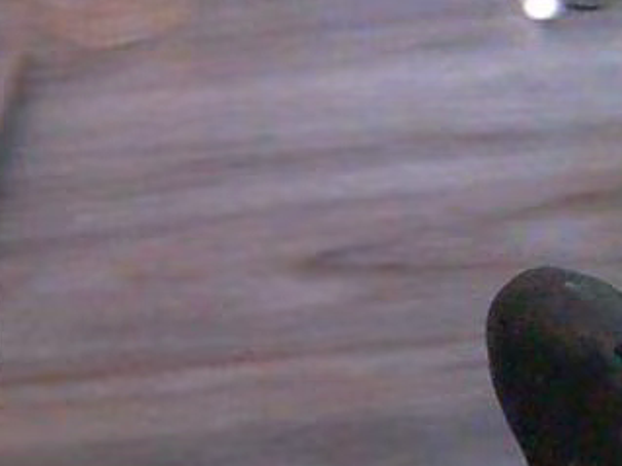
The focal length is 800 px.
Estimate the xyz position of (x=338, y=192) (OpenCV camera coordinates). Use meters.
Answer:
(0.007, -0.012, 0.233)

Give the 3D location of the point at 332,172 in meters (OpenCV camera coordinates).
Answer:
(0.006, -0.018, 0.242)

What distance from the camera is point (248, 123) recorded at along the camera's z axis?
26.7cm

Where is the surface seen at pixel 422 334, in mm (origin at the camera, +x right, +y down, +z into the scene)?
(25, 23, 184)

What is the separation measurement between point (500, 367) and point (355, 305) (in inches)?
3.54

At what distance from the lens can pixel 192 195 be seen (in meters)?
0.228

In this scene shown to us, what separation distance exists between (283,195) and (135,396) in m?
0.087

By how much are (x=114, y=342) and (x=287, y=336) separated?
39 millimetres

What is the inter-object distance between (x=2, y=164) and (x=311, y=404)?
132mm

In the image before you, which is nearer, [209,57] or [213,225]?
[213,225]

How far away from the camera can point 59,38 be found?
32.0cm

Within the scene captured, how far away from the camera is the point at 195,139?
0.256 meters

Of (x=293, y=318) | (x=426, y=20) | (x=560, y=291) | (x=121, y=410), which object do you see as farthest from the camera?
(x=426, y=20)

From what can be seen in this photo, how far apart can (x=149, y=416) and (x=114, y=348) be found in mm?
22

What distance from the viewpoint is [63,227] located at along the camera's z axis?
0.210 metres

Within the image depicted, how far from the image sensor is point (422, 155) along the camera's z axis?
9.98 inches

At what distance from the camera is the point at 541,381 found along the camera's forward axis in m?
0.090

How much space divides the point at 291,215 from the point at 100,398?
0.269ft

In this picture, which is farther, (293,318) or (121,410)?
(293,318)

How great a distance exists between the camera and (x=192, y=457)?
15.0cm

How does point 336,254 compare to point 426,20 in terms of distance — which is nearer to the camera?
point 336,254

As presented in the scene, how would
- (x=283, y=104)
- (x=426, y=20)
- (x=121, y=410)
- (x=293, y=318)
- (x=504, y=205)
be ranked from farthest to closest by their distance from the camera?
(x=426, y=20) → (x=283, y=104) → (x=504, y=205) → (x=293, y=318) → (x=121, y=410)

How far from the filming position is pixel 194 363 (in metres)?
0.171
